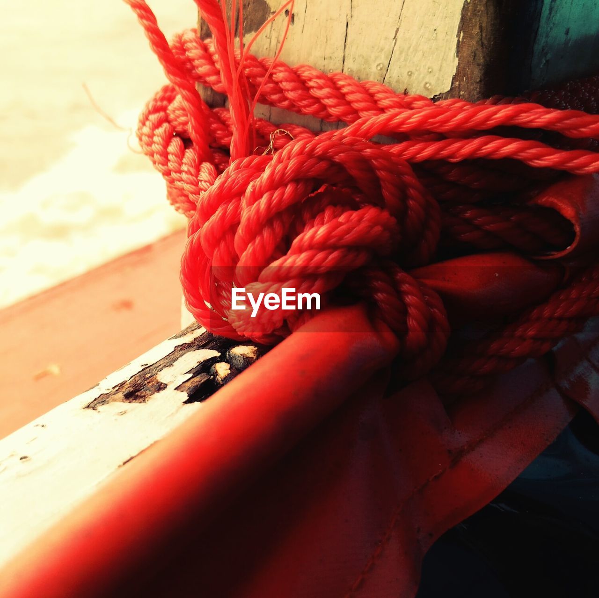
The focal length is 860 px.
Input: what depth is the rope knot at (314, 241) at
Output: 11.4 inches
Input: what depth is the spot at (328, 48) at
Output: 13.5 inches
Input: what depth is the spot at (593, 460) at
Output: 12.9 inches
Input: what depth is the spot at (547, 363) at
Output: 13.0 inches
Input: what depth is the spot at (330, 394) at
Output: 10.7 inches
